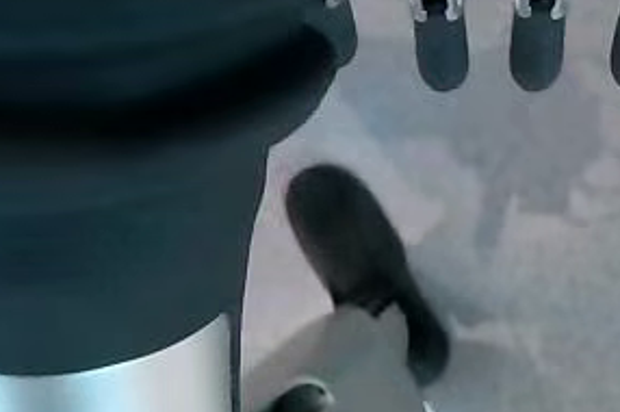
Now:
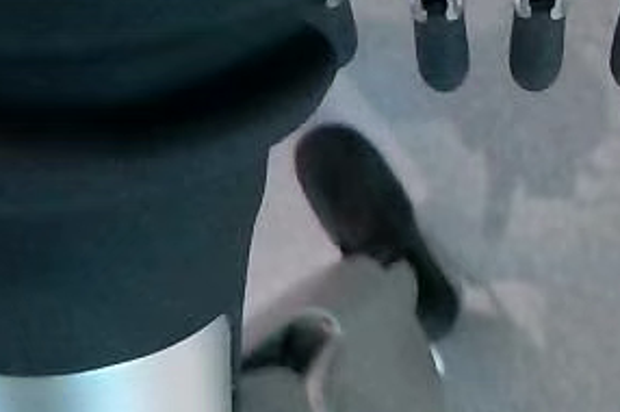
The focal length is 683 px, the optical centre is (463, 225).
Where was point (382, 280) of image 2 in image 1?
[373, 332]
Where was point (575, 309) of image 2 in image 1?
[566, 351]
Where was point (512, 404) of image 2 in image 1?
out of view
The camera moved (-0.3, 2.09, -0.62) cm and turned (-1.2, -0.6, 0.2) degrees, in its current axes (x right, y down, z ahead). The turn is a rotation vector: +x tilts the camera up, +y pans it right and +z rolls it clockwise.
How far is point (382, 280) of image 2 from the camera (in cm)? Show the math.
Same point in image 1: (373, 332)
Lens distortion: small
Corrected for the turn = (373, 332) rotated by (1.2, 0.6, -0.2) degrees = (381, 318)
Parallax in y = 318 - 280 = 38 px
Pixels from centre = 318 - 225 = 93 px
Depth = (focal length * move down - pixels from centre * move ahead) / parallax = (683 * 2.09 - 93 * (-0.62)) / 38 = (1427.47 - (-57.66)) / 38 = 1485.13 / 38 = 39.1 cm
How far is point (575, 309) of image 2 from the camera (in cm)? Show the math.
Same point in image 1: (566, 351)
Lens distortion: small
Corrected for the turn = (566, 351) rotated by (1.2, 0.6, -0.2) degrees = (573, 336)
Parallax in y = 336 - 309 = 27 px
Pixels from centre = 336 - 225 = 111 px
Depth = (focal length * move down - pixels from centre * move ahead) / parallax = (683 * 2.09 - 111 * (-0.62)) / 27 = (1427.47 - (-68.82)) / 27 = 1496.29 / 27 = 55.4 cm
